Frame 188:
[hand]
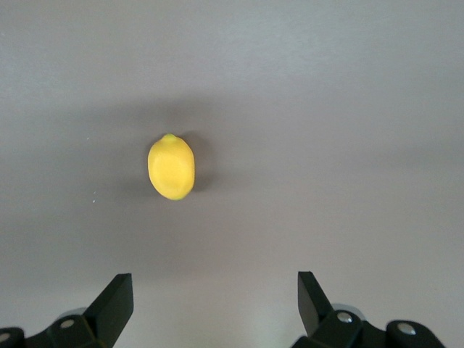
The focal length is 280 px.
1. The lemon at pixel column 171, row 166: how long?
91 millimeters.
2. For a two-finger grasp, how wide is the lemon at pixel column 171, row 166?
62 millimeters.
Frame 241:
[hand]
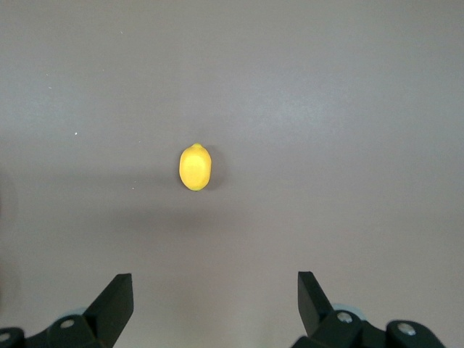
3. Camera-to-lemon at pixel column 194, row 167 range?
531 millimeters.
